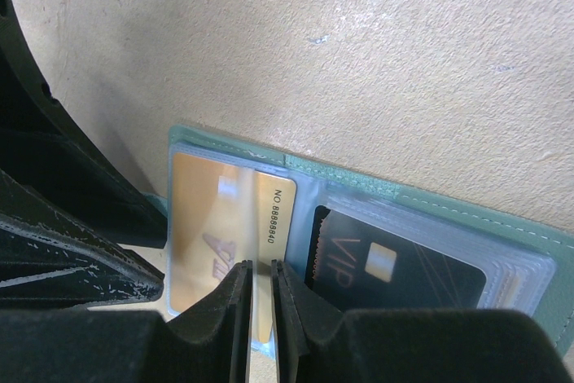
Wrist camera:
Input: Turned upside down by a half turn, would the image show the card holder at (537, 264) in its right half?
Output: no
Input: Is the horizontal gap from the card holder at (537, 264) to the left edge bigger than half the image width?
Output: yes
